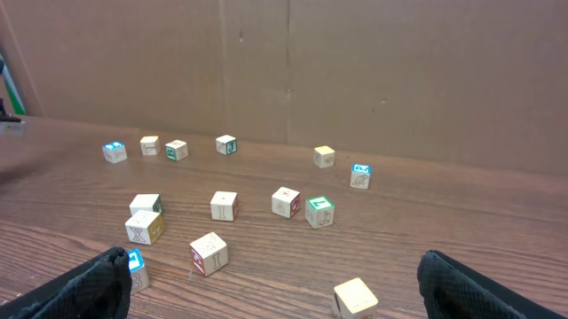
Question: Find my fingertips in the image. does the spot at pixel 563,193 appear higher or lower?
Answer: Higher

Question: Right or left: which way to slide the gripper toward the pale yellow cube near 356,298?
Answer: Right

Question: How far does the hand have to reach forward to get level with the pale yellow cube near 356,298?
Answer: About 11.1 cm

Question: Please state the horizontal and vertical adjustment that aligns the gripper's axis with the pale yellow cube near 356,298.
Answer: Right by 6.6 cm and down by 15.0 cm

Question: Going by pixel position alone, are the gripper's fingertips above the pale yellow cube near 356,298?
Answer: Yes

